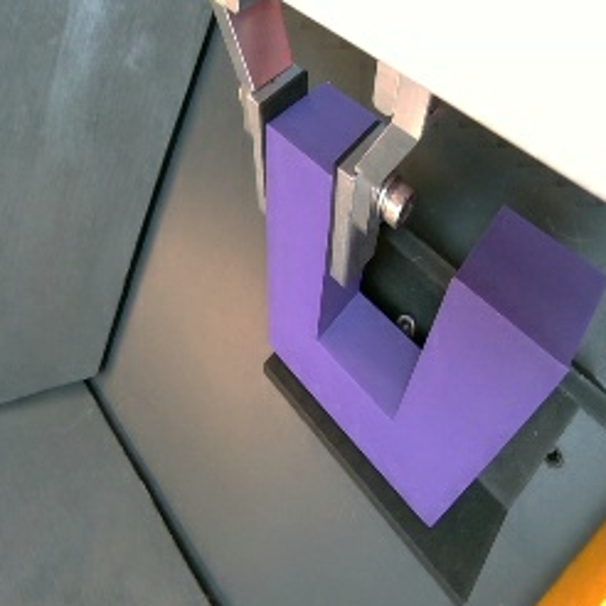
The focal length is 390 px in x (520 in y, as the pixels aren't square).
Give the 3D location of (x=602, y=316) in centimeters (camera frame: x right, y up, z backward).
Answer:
(12.6, -0.4, -16.3)

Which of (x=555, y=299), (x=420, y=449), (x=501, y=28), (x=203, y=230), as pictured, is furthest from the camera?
(x=203, y=230)

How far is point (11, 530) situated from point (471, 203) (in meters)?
0.36

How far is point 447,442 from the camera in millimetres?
132

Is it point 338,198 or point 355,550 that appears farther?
point 355,550

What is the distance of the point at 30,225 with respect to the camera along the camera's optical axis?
27.8 cm

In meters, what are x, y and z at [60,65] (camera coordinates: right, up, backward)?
(-0.161, 0.119, -0.250)

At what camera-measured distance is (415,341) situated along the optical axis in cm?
19.4

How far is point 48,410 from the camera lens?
0.33 m

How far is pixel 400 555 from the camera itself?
0.21 meters

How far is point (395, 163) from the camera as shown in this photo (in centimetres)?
10.8

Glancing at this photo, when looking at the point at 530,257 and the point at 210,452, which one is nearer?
the point at 530,257

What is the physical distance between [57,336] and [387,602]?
0.935 ft

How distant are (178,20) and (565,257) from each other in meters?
0.25

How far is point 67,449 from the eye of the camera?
31.1 centimetres

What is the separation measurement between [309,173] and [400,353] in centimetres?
7.7

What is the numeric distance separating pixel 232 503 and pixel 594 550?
7.86 inches

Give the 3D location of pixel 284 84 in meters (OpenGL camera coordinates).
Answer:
(-0.006, 0.055, -0.128)

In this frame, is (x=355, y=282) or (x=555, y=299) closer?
(x=555, y=299)

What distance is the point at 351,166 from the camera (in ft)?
0.37

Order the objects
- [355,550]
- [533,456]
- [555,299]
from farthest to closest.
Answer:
[355,550]
[533,456]
[555,299]

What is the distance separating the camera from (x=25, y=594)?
0.871ft

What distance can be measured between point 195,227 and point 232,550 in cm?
17.2
